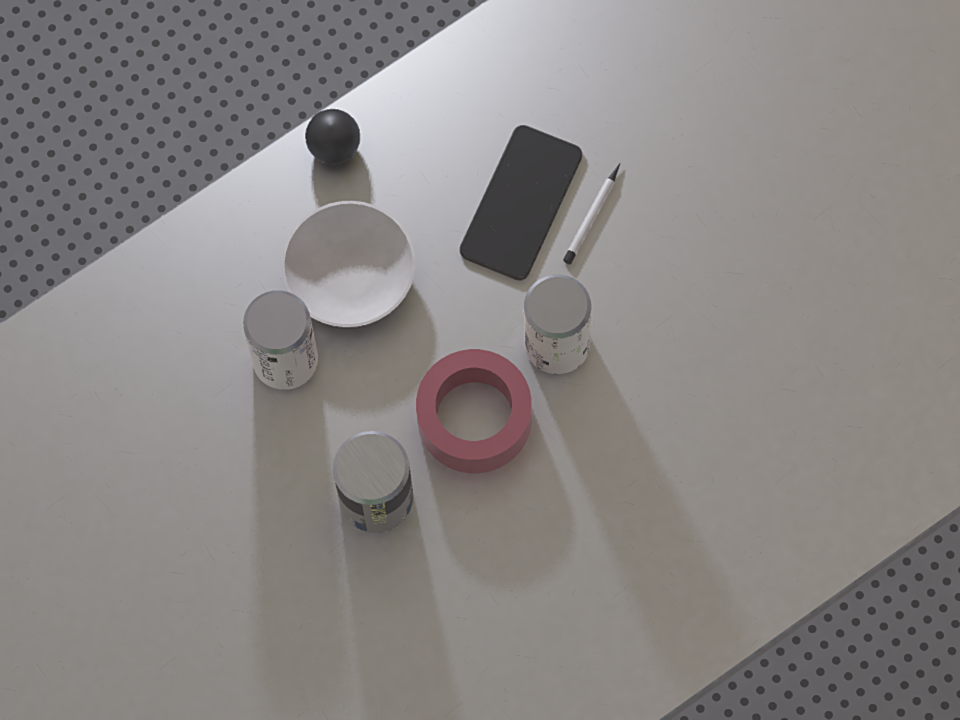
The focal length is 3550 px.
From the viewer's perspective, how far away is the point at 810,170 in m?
3.625

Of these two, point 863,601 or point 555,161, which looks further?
point 863,601

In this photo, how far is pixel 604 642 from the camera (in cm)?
347.5

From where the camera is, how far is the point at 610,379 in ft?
11.677

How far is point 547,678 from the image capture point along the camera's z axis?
3.465m

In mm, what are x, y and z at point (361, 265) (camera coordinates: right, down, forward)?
(-120, -96, 3598)

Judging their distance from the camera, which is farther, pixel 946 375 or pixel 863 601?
pixel 863 601

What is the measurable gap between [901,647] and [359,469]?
1175 millimetres

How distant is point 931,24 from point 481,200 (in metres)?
0.504

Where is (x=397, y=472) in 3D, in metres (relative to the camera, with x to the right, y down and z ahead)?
(-0.079, 0.108, 3.419)

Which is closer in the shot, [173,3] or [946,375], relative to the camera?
[946,375]

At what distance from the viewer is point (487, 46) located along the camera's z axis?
3674 mm

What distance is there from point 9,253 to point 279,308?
1.177m

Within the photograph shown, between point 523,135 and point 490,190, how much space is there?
6.9 centimetres

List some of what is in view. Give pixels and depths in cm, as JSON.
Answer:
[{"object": "pen", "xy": [590, 217], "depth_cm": 360.3}, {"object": "ball", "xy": [332, 136], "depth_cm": 358.8}]

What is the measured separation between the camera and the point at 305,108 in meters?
4.615

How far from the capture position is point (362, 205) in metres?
3.582

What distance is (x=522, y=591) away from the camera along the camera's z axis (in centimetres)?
349.3
